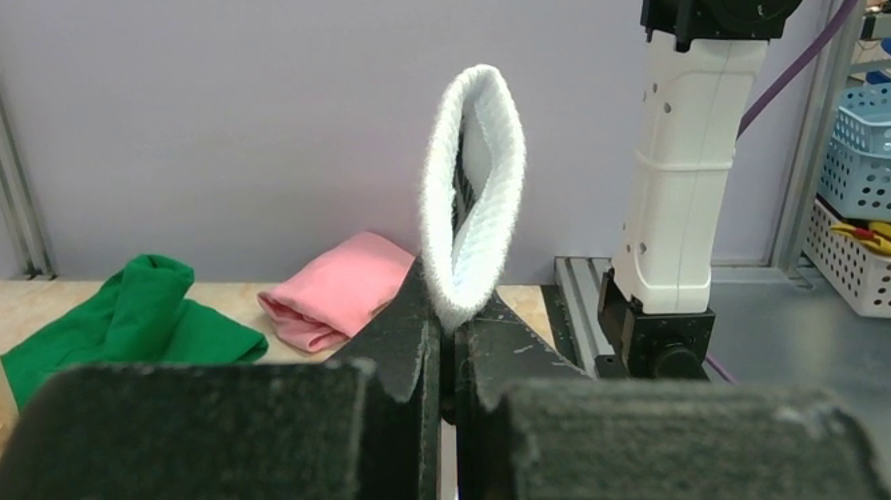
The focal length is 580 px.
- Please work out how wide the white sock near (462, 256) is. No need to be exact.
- 20 mm.
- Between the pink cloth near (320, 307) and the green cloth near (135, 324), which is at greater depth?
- The pink cloth.
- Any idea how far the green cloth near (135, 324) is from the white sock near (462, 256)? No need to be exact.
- 518 mm.
